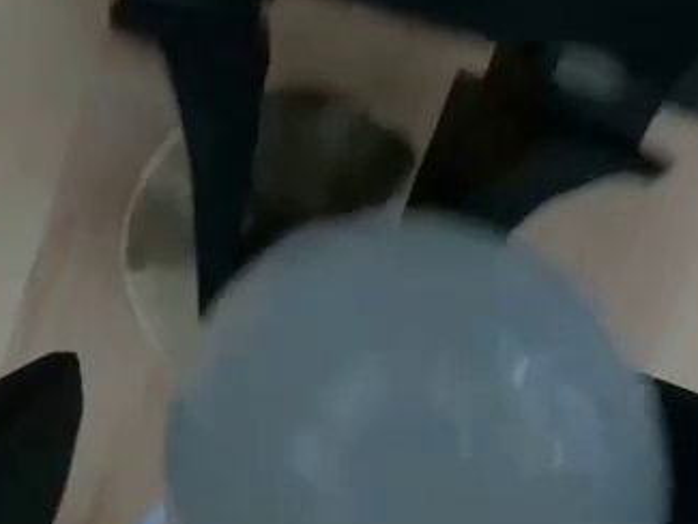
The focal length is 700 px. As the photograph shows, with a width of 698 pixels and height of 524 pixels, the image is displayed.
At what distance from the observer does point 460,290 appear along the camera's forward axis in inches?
3.50

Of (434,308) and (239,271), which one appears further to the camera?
(239,271)

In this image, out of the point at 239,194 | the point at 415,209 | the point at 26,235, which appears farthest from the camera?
the point at 26,235

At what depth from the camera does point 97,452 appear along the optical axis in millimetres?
234

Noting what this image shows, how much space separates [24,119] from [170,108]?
4.6cm

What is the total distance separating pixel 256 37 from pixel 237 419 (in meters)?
0.069

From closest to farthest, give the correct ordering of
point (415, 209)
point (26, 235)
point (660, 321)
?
point (415, 209) → point (26, 235) → point (660, 321)

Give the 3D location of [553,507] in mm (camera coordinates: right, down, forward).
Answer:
(24, 29, 87)

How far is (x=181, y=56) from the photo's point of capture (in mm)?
123

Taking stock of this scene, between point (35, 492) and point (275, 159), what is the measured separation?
0.156 meters

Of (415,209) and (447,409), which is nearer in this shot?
(447,409)

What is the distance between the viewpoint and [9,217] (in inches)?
8.39

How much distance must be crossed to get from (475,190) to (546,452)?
0.073m

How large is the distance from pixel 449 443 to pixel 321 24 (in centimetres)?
16.9

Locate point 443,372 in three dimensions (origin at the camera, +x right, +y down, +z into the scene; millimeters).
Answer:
(11, 13, 86)

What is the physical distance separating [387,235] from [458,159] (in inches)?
2.93

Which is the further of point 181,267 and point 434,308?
point 181,267

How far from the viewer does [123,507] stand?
0.239 meters

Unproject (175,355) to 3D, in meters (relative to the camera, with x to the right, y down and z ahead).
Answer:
(-0.059, 0.032, 0.232)

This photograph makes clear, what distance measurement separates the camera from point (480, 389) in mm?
87

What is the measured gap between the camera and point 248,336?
3.53 inches

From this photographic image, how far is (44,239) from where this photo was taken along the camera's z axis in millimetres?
217

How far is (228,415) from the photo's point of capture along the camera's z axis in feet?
0.292
